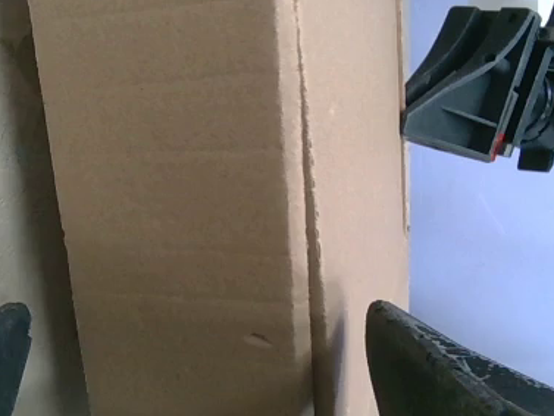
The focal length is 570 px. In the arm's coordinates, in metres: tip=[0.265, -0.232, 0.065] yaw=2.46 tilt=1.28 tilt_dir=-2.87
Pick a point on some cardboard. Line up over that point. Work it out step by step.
Cardboard: pixel (218, 25)
Going straight down, the gripper lands at: (196, 317)
Gap right in the image ≈ -0.031 m (as if seen from straight overhead; perspective puts the point's pixel right of the landing spot)
Gap up in the image ≈ 0.061 m
Image right, in the arm's axes = (cos(yaw), sin(yaw)) = (cos(2.46), sin(2.46)) = (-0.777, 0.630)
Image up, in the arm's axes = (-sin(yaw), cos(yaw)) = (-0.630, -0.777)
Move = gap right * image right + gap up * image up = -0.031 * (-0.777, 0.630) + 0.061 * (-0.630, -0.777) = (-0.014, -0.067) m
Goal = tip + move = (0.265, -0.232) + (-0.014, -0.067) = (0.251, -0.299) m
Length of the move = sqrt((-0.014)^2 + (-0.067)^2) = 0.068 m
Already lined up (within 0.02 m)? 0.068 >= 0.02, so no
